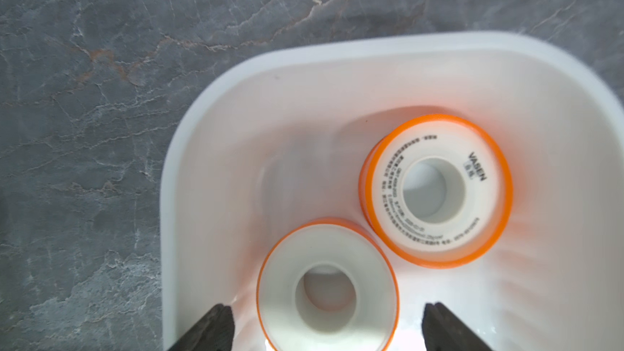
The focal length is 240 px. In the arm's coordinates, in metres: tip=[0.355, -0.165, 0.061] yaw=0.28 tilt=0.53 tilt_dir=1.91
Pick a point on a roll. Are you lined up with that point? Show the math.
Roll: pixel (326, 250)
Going straight down, the gripper lands at: (329, 282)
Offset right in the picture ≈ -0.001 m
Offset up in the picture ≈ 0.018 m
Picture right, in the arm's axes = (cos(yaw), sin(yaw)) = (cos(0.28), sin(0.28)) = (0.961, 0.276)
Picture up, in the arm's axes = (-sin(yaw), cos(yaw)) = (-0.276, 0.961)
Move = offset right × picture right + offset up × picture up = -0.001 × (0.961, 0.276) + 0.018 × (-0.276, 0.961) = (-0.006, 0.017) m
New position = tip + move = (0.355, -0.165) + (-0.006, 0.017) = (0.349, -0.148) m
Length of the move = √((-0.006)² + 0.017²) = 0.018 m
Lined up (within 0.02 m)? 0.018 < 0.02, so yes
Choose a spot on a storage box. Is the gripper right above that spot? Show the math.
Storage box: pixel (357, 52)
Going straight down, the gripper lands at: (329, 282)
Offset right in the picture ≈ 0.012 m
Offset up in the picture ≈ 0.091 m
Picture right, in the arm's axes = (cos(yaw), sin(yaw)) = (cos(0.28), sin(0.28)) = (0.961, 0.276)
Picture up, in the arm's axes = (-sin(yaw), cos(yaw)) = (-0.276, 0.961)
Move = offset right × picture right + offset up × picture up = 0.012 × (0.961, 0.276) + 0.091 × (-0.276, 0.961) = (-0.014, 0.091) m
New position = tip + move = (0.355, -0.165) + (-0.014, 0.091) = (0.341, -0.074) m
Length of the move = √((-0.014)² + 0.091²) = 0.092 m
Lined up (within 0.02 m)? 0.092 ≥ 0.02, so no
